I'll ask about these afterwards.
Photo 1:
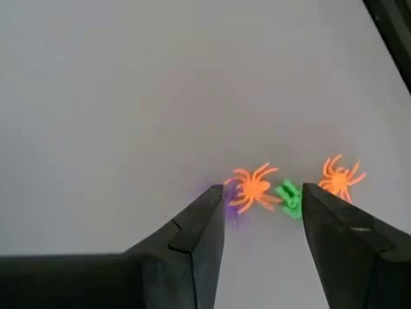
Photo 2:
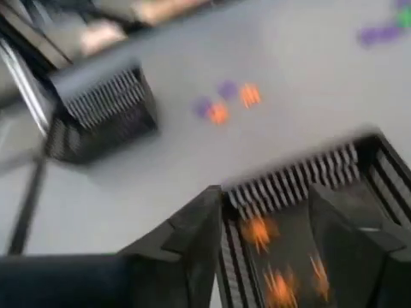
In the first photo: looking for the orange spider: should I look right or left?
right
